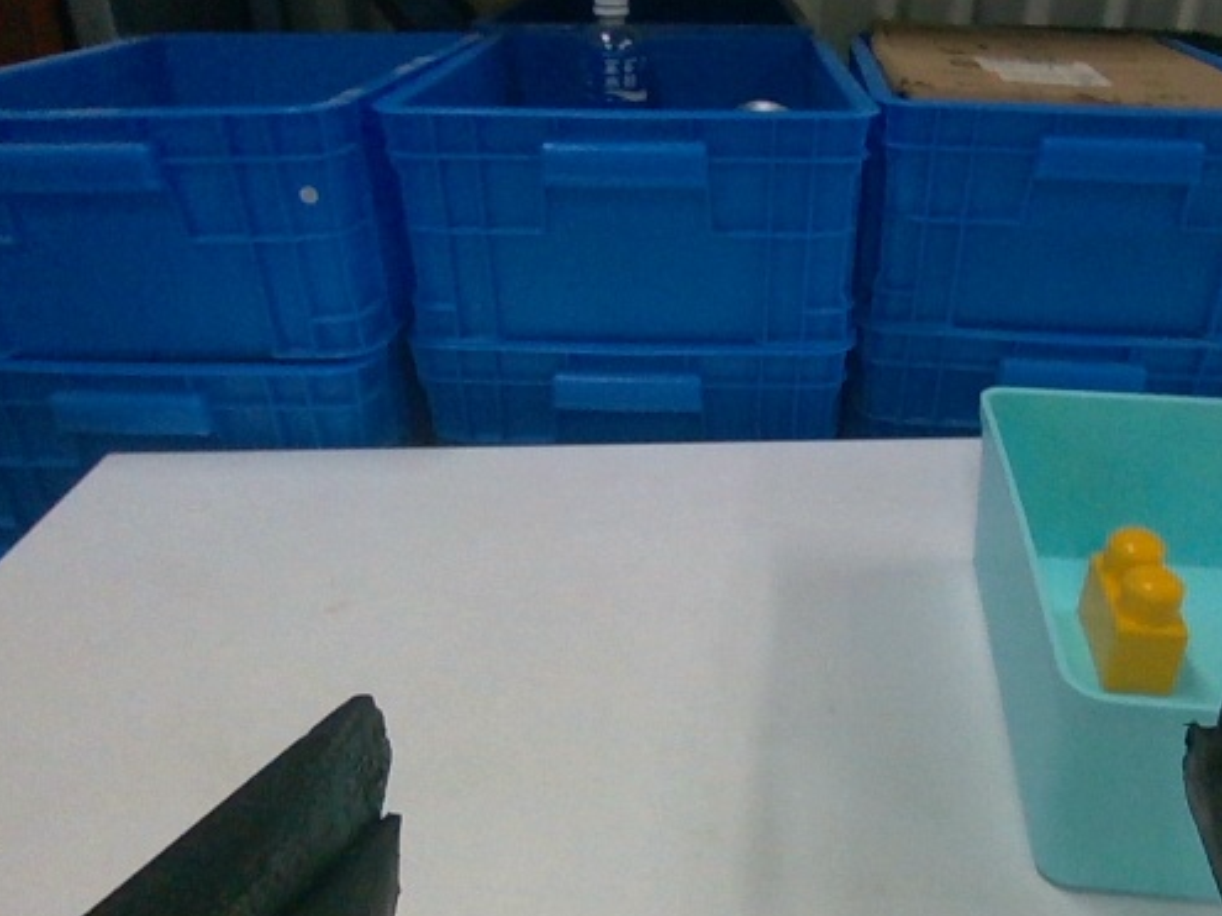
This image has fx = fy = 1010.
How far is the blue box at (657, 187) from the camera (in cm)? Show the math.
True span ≈ 29.3 cm
Opposite edges: (403, 187), (857, 187)
Span in the image = 857 − 403 = 454 px
Depth = focal length × true span ÷ span in the image = 1010 × 29.3 ÷ 454 = 65.2 cm
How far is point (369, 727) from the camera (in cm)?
10.0
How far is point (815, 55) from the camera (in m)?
0.867
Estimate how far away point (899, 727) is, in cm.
45.5
